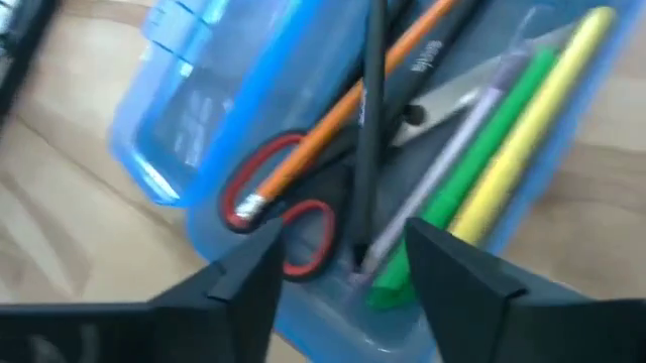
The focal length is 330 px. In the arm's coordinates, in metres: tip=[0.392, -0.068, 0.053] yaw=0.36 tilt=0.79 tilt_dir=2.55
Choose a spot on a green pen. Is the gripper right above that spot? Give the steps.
Green pen: at (391, 291)
Spot straight below the gripper: (399, 244)
Error right in the picture ≈ -0.003 m
Error up in the picture ≈ -0.020 m
Picture right, in the arm's axes = (cos(yaw), sin(yaw)) = (cos(0.36), sin(0.36)) = (0.936, 0.352)
Picture up, in the arm's axes = (-sin(yaw), cos(yaw)) = (-0.352, 0.936)
Move = error right × picture right + error up × picture up = -0.003 × (0.936, 0.352) + (-0.020) × (-0.352, 0.936) = (0.004, -0.020) m
Goal = tip + move = (0.392, -0.068) + (0.004, -0.020) = (0.396, -0.088) m
Length of the move = √(0.004² + (-0.020)²) = 0.02040 m
Lined up (within 0.02 m)? 0.02040 ≥ 0.02, so no
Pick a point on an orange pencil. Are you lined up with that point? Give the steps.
Orange pencil: at (315, 141)
Spot straight below the gripper: (399, 244)
Error right in the picture ≈ -0.033 m
Error up in the picture ≈ 0.051 m
Picture right, in the arm's axes = (cos(yaw), sin(yaw)) = (cos(0.36), sin(0.36)) = (0.936, 0.352)
Picture up, in the arm's axes = (-sin(yaw), cos(yaw)) = (-0.352, 0.936)
Move = error right × picture right + error up × picture up = -0.033 × (0.936, 0.352) + 0.051 × (-0.352, 0.936) = (-0.049, 0.036) m
Goal = tip + move = (0.392, -0.068) + (-0.049, 0.036) = (0.343, -0.032) m
Length of the move = √((-0.049)² + 0.036²) = 0.061 m
Lined up (within 0.02 m)? 0.061 ≥ 0.02, so no
